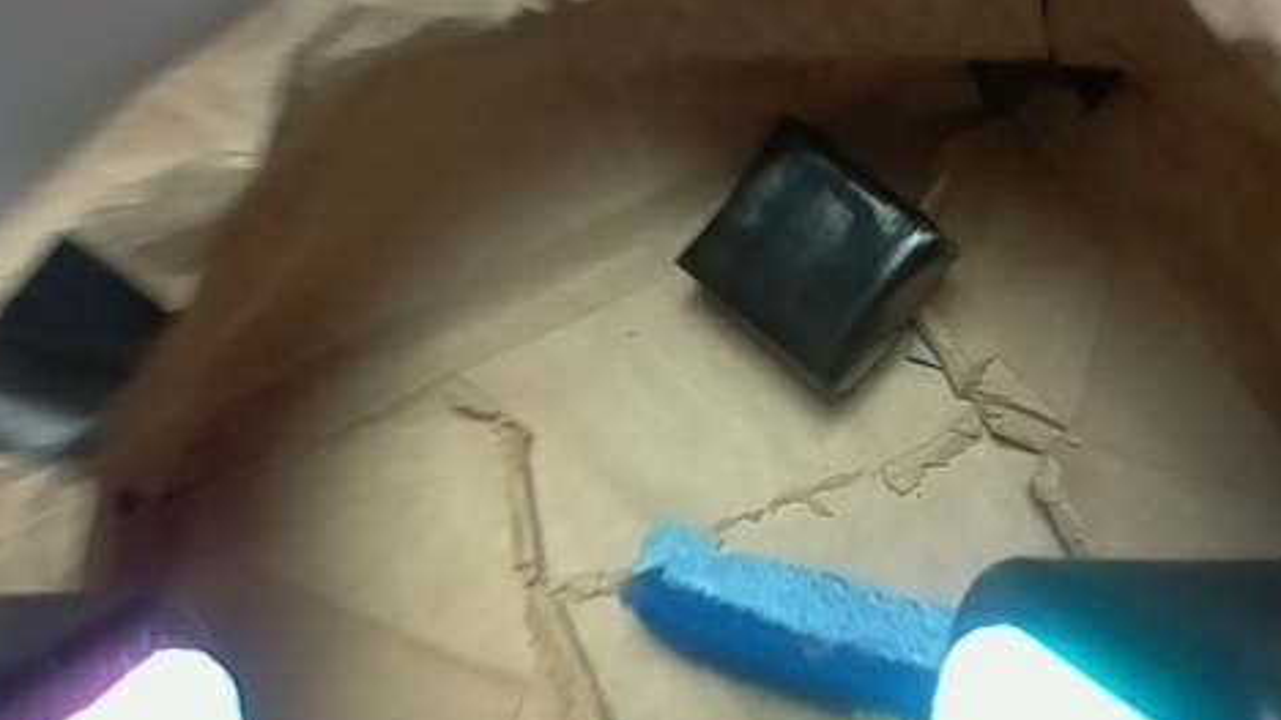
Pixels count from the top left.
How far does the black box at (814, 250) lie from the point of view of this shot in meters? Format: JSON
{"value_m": 0.194}
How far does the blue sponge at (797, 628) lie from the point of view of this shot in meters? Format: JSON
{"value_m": 0.164}
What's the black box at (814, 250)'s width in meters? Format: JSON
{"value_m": 0.048}
